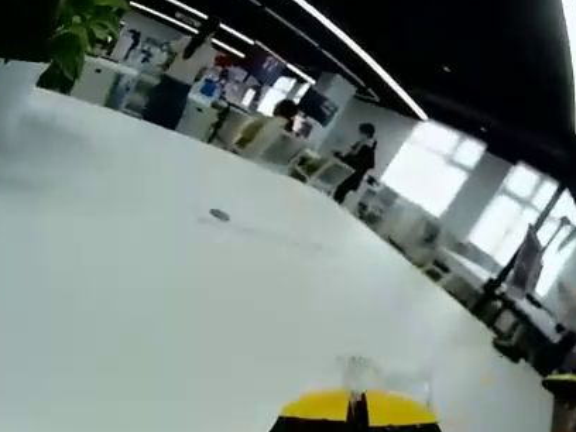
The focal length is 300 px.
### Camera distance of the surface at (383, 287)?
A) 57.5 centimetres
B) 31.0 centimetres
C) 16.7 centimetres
A

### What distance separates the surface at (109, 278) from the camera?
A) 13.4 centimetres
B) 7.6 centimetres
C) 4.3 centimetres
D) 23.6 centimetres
D

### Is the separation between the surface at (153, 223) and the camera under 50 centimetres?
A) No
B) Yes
B

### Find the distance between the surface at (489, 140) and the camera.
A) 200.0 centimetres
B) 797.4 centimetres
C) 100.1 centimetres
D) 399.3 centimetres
D

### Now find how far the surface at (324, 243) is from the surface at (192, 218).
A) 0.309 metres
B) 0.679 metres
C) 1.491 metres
A

